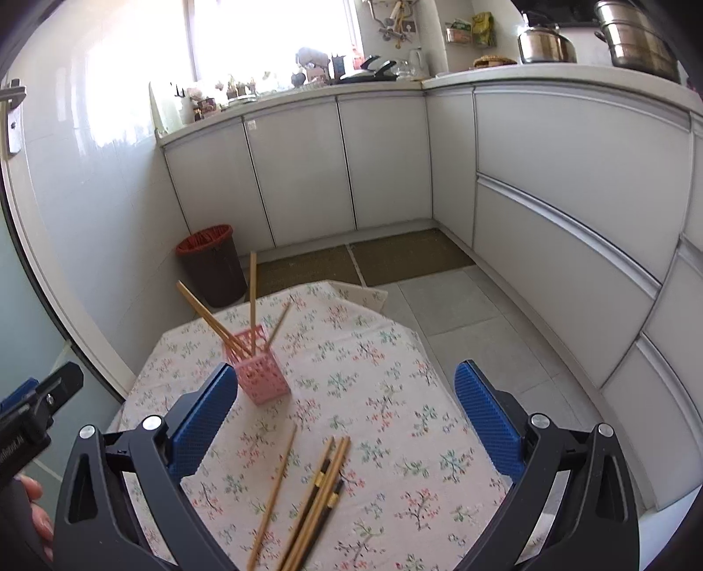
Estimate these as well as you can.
1. Could you estimate how far the spot at pixel x=128, y=411 is from the camera (centimeters)? Just the number.
38.5
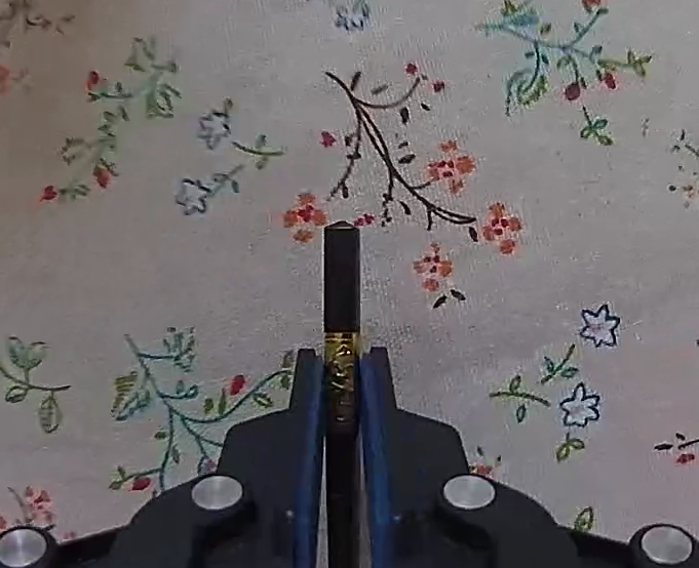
2. Could you estimate how far the spot at pixel x=617, y=415 is from the camera (centimeters)? Just the number.
13.1
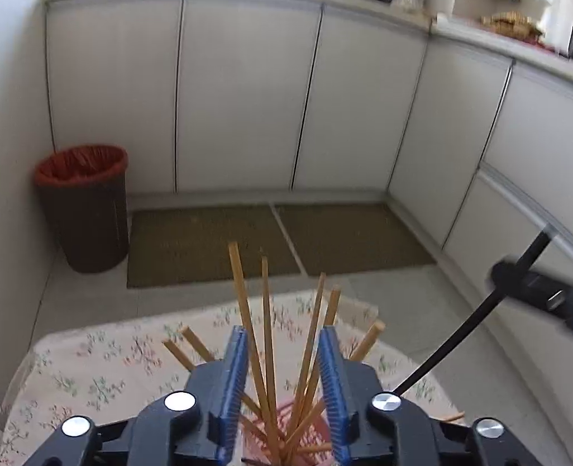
3. Could you estimate how far the spot at pixel x=257, y=19 is from the camera (centimeters)? Just the number.
84.4
